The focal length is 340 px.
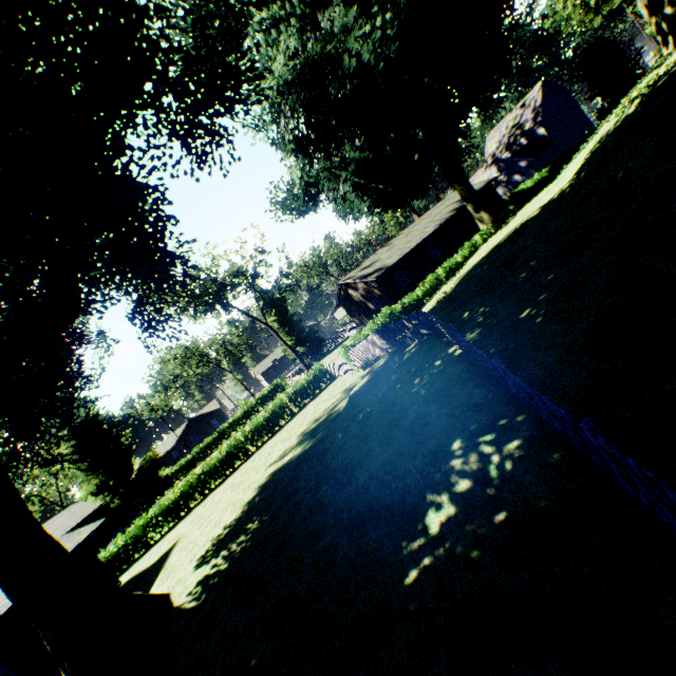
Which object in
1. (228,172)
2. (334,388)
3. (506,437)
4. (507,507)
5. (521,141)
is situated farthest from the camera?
(521,141)

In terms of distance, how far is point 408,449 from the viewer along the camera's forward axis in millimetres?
8789

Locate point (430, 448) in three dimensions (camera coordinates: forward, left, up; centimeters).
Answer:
(804, -220, -263)

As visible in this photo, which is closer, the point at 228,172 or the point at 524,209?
the point at 228,172

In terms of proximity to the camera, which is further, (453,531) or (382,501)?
(382,501)

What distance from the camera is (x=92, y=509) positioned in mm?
33562

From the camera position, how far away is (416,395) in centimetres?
1051

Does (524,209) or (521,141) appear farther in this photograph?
(521,141)

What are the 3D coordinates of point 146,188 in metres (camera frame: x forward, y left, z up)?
(15.18, 8.61, 6.71)

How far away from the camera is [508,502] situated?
567cm

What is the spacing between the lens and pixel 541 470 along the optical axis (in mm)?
5492

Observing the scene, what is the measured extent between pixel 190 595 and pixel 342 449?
23.7 feet

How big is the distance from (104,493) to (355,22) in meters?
46.2

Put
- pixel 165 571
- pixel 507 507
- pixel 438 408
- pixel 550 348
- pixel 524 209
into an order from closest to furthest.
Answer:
pixel 507 507 → pixel 550 348 → pixel 438 408 → pixel 165 571 → pixel 524 209

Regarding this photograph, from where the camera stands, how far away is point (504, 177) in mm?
51594

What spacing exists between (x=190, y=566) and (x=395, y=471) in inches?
449

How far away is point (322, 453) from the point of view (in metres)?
14.5

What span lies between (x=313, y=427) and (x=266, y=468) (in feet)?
11.4

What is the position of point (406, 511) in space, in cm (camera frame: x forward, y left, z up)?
(736, -148, -379)

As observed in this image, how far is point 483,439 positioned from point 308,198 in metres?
26.0

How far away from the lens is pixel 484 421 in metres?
7.32

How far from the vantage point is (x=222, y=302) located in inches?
1535

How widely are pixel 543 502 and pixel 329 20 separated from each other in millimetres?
26917
